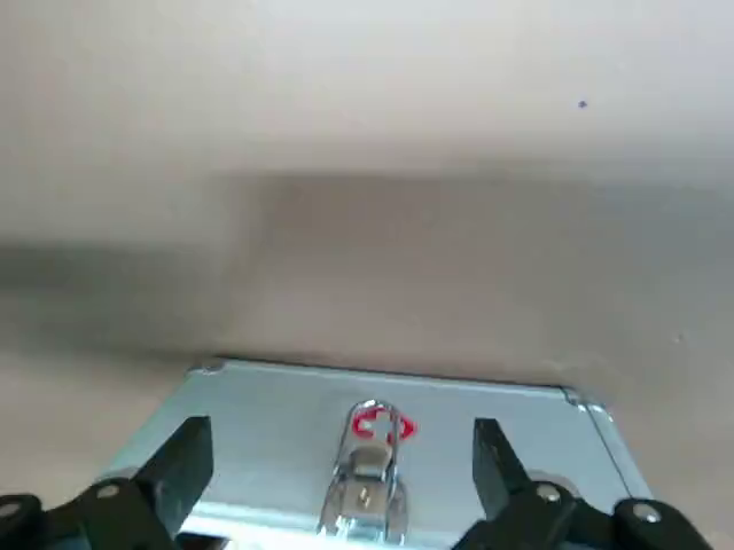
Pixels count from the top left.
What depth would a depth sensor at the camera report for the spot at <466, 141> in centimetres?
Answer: 22.1 centimetres
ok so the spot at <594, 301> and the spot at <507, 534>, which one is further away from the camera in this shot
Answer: the spot at <594, 301>
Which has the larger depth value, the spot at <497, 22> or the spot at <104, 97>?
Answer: the spot at <104, 97>
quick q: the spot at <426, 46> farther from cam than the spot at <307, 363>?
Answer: no
